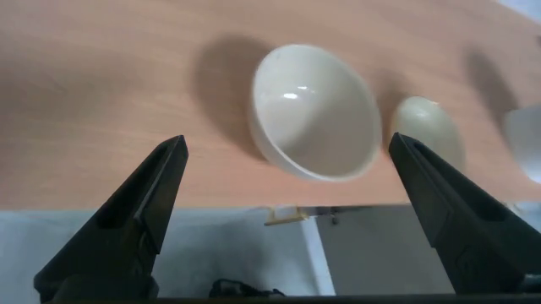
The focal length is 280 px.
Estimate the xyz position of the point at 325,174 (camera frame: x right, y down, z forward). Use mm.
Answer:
(58, 19, 279)

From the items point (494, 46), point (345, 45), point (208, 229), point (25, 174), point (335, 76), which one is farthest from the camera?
point (208, 229)

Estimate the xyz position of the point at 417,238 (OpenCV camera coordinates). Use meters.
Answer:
(0.385, 0.214, 0.711)

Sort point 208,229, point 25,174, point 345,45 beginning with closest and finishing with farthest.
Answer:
point 25,174, point 345,45, point 208,229

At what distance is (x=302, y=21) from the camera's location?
384 mm

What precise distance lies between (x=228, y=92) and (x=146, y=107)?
0.089 m

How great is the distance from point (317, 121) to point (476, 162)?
356mm

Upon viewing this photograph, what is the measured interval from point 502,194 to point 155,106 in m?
0.584

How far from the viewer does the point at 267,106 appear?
0.311 metres

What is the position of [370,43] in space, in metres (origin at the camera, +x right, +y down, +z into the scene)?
(0.163, -0.179, 0.438)

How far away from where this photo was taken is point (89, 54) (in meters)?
0.260

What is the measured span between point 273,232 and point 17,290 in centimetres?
76.9

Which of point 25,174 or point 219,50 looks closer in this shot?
point 25,174

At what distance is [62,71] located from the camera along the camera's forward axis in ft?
0.813

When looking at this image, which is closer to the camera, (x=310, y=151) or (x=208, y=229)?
(x=310, y=151)

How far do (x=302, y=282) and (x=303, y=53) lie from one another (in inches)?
40.76

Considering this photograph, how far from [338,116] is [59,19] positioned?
0.294 meters

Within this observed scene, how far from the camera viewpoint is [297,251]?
44.80 inches

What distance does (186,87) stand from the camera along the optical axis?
29.3 centimetres

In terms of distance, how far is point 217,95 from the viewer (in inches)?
12.06

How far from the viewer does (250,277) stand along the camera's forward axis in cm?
103.3

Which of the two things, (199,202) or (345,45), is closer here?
(199,202)

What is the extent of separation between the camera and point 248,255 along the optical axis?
105.2cm
